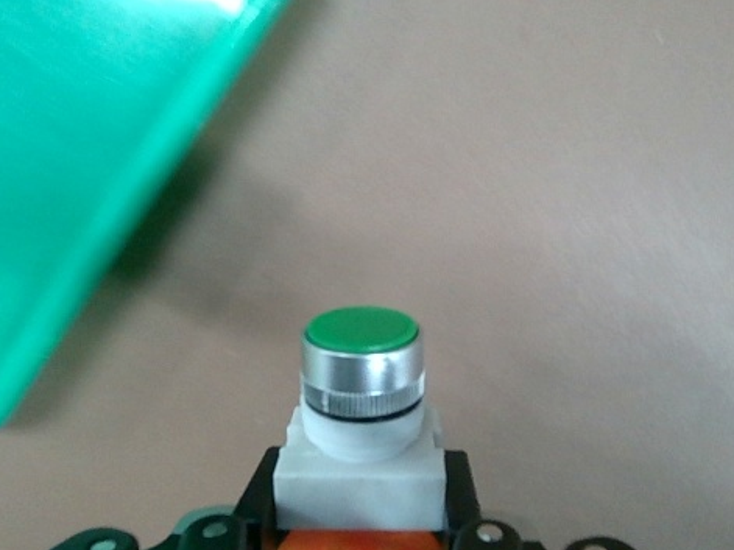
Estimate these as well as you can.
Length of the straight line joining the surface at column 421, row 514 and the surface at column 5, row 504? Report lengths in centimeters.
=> roughly 24.4 centimeters
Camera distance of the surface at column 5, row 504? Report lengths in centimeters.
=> I'd say 28.7 centimeters.
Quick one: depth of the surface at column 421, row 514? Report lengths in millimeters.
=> 129 millimeters.
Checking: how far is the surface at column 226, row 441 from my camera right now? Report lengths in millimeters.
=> The camera is 274 millimeters from the surface at column 226, row 441.
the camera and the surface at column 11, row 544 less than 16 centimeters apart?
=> No.
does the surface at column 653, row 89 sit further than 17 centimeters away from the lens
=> Yes.
